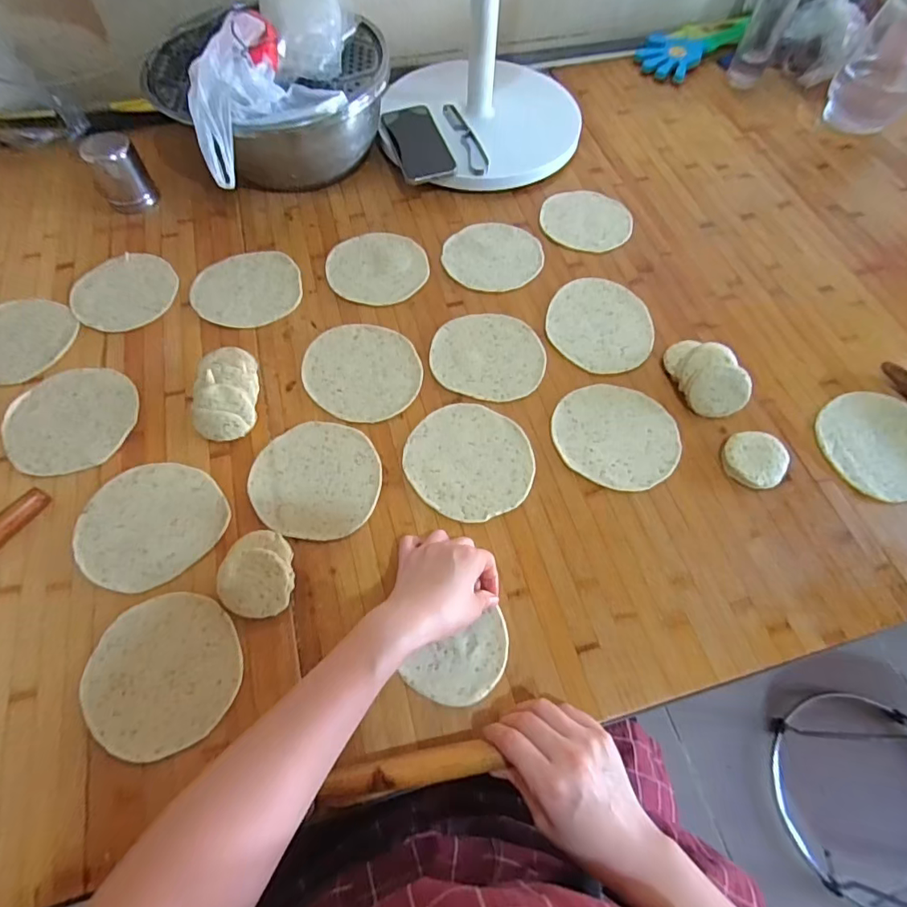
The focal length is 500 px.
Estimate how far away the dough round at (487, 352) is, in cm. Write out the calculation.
Endpoints: (428, 357), (546, 357)
Physical size ≈ 14.1 cm
Size in pixels = 546 - 428 = 118 px
Depth = focal length × physical size / size in pixels = 500 × 14.1 / 118 = 59.7 cm
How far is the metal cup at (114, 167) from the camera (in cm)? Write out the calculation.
Endpoints: (97, 132), (141, 212)
Physical size ≈ 12.7 cm
Size in pixels = √((141 - 97)² + (212 - 132)²) = 91 px
Depth = focal length × physical size / size in pixels = 500 × 12.7 / 91 = 69.8 cm
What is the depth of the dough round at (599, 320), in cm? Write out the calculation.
Endpoints: (544, 326), (654, 326)
Physical size ≈ 13.5 cm
Size in pixels = 654 - 544 = 110 px
Depth = focal length × physical size / size in pixels = 500 × 13.5 / 110 = 61.4 cm
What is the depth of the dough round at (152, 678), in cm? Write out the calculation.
Endpoints: (161, 594), (161, 760)
Physical size ≈ 14.5 cm
Size in pixels = 760 - 594 = 166 px
Depth = focal length × physical size / size in pixels = 500 × 14.5 / 166 = 43.7 cm
